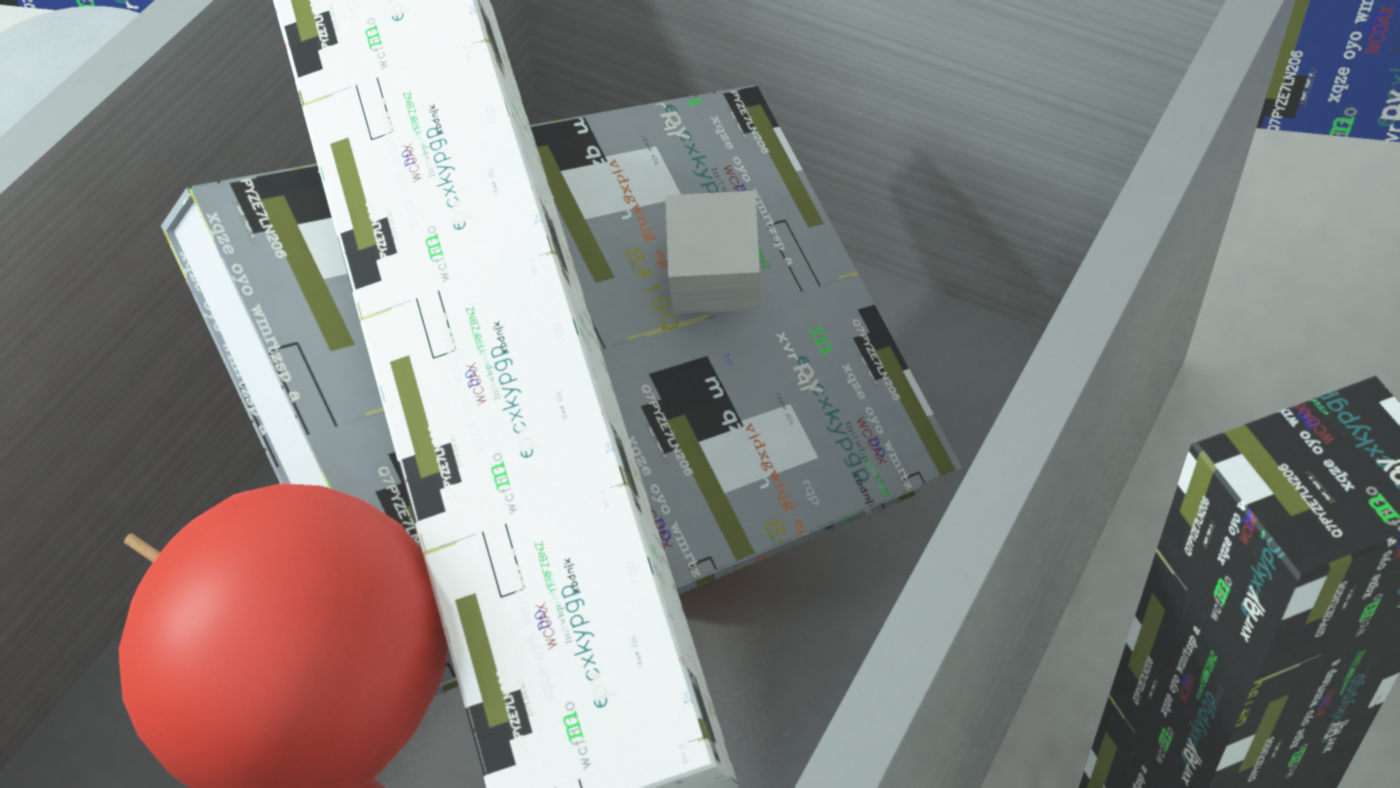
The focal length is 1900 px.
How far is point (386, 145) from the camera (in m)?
0.415
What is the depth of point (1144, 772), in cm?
44.3
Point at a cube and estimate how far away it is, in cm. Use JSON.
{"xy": [713, 252], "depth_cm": 48.6}
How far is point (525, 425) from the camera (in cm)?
39.1
